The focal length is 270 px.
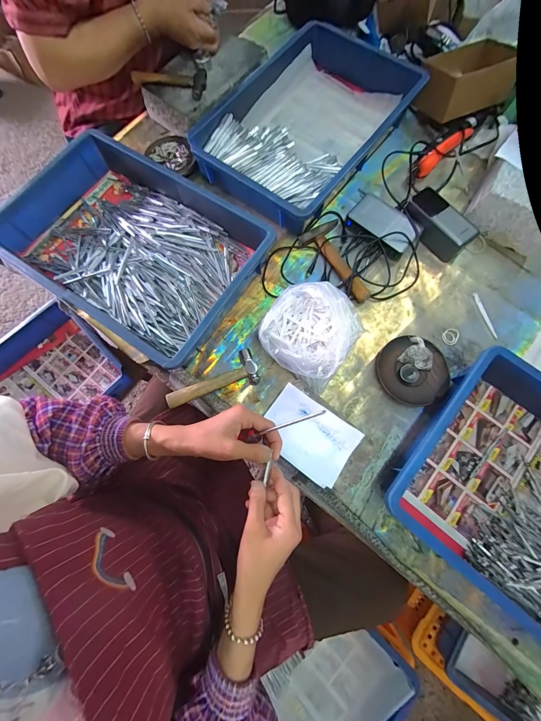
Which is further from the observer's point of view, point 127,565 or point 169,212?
point 169,212

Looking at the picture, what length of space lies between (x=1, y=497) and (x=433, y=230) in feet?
2.237

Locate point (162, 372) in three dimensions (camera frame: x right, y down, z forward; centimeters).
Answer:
(-19.2, 2.1, 48.6)

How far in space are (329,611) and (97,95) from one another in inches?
43.14

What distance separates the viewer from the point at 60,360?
0.690 m

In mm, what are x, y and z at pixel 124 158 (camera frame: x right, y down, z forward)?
(-275, -381, 515)

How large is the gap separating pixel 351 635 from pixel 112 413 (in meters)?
0.676

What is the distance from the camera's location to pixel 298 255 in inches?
20.46

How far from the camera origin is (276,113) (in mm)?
602

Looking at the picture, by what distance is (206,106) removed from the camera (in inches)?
21.78

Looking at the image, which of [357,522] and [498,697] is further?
[498,697]

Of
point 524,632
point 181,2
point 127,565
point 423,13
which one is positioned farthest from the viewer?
point 423,13

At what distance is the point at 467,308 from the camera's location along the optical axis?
0.490 meters

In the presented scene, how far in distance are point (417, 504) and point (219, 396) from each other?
1.128 ft

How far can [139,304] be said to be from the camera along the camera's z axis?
0.472m

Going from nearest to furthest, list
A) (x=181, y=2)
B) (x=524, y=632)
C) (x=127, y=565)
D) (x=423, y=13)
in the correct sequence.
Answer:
(x=127, y=565) → (x=524, y=632) → (x=181, y=2) → (x=423, y=13)

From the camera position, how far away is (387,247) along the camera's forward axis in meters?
0.501

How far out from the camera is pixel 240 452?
0.319 m

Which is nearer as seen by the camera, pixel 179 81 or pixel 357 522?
pixel 357 522

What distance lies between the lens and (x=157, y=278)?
1.586 feet

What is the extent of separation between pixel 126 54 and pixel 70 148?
21.7cm

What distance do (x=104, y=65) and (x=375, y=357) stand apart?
74.8 centimetres

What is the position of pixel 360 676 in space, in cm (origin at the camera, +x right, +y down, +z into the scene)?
(18.6, 65.4, 56.6)
